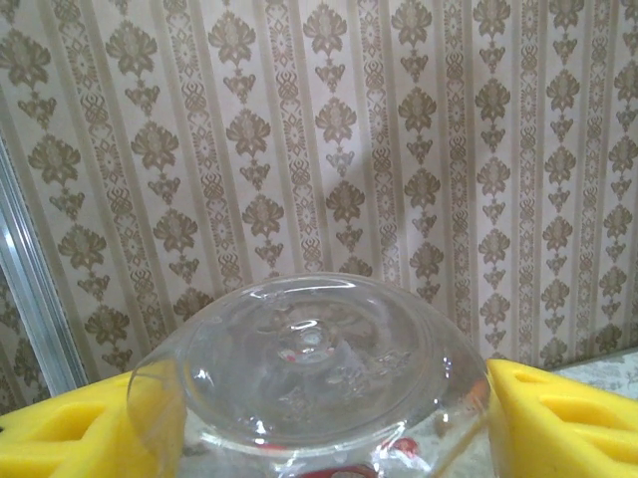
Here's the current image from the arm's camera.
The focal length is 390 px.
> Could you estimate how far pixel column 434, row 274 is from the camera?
roughly 73.6 cm
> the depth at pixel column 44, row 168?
roughly 56.4 cm
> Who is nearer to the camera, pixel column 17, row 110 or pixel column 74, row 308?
pixel column 17, row 110
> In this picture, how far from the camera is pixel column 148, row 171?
roughly 59.3 cm
